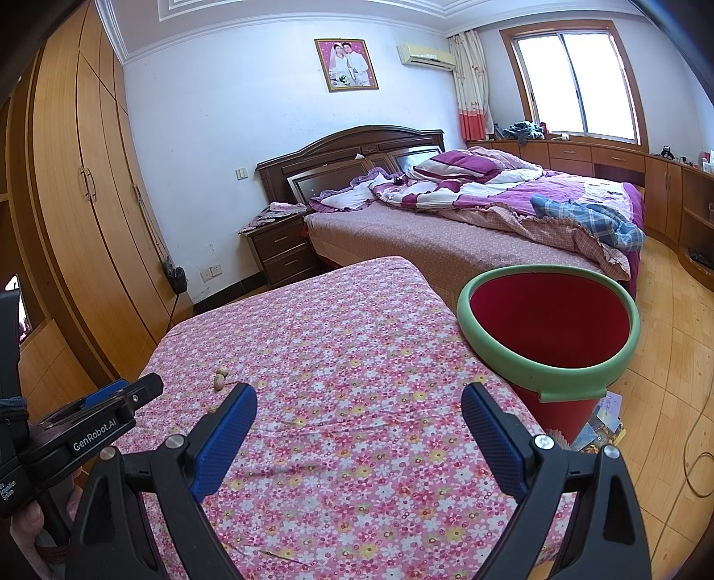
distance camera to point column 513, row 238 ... 0.75 m
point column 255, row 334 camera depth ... 0.43 m
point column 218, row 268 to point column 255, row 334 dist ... 1.89 m
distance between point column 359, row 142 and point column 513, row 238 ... 2.03 m
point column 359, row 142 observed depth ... 2.21 m
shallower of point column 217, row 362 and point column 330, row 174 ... point column 217, row 362
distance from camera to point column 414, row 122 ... 2.44 m
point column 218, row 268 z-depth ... 2.01 m
